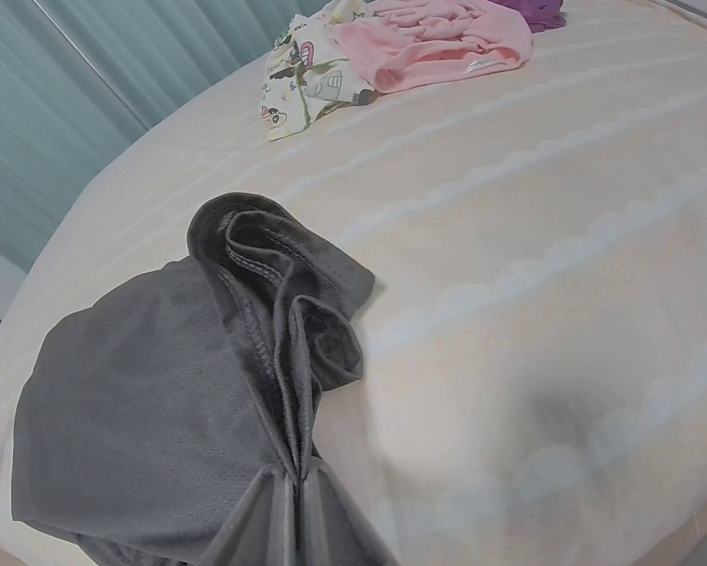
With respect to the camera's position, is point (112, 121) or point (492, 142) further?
point (112, 121)

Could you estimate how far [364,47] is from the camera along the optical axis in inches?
11.37

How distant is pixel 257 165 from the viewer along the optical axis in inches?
11.64

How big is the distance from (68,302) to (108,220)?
20.1 centimetres

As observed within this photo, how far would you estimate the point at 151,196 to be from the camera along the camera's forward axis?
390 mm

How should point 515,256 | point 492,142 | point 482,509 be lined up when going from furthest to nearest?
1. point 492,142
2. point 515,256
3. point 482,509

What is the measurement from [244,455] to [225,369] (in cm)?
4.2

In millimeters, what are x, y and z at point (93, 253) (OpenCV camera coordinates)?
(-412, -58, 361)

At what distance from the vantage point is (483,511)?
8.4 centimetres

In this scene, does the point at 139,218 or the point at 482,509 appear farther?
the point at 139,218

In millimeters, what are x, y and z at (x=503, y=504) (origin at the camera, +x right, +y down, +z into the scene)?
(57, 74, 84)

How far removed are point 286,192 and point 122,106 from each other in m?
1.683

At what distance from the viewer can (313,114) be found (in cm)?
31.3

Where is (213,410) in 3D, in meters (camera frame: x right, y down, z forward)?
(-0.063, 0.058, 0.117)

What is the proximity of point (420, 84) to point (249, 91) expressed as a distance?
1.489ft

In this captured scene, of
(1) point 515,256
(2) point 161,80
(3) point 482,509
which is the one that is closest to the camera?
(3) point 482,509

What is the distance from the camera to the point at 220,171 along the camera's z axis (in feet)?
1.074

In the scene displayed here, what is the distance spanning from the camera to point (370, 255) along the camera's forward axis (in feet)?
0.557

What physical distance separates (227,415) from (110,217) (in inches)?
21.39

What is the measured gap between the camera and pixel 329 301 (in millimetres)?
138

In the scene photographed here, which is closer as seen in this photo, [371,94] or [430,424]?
[430,424]

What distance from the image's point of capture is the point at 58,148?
3.591 feet

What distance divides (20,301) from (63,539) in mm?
804
